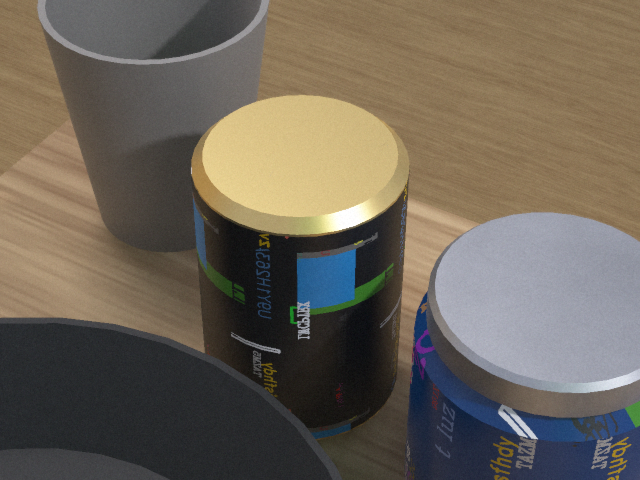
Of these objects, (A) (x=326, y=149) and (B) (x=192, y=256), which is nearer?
(A) (x=326, y=149)

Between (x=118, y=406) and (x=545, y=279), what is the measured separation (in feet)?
0.536

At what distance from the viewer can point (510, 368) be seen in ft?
1.325

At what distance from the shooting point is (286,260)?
0.443m

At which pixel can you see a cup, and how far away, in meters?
(151, 99), 0.518 meters

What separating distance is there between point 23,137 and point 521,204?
61.2 centimetres

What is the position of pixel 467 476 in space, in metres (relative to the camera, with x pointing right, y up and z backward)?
(0.047, -0.075, -0.435)

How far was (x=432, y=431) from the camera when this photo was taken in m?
0.440

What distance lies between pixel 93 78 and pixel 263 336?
12.4 centimetres

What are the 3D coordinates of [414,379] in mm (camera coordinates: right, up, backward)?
(31, -46, -447)

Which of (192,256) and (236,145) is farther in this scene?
(192,256)

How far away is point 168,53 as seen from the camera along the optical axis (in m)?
0.598

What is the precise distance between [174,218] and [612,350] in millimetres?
222

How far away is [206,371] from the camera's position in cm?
47.8

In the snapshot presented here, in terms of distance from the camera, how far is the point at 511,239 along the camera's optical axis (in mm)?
446

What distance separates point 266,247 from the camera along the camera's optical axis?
44.1 cm

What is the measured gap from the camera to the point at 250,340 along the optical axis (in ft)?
1.554

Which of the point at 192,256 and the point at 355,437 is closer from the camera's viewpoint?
the point at 355,437
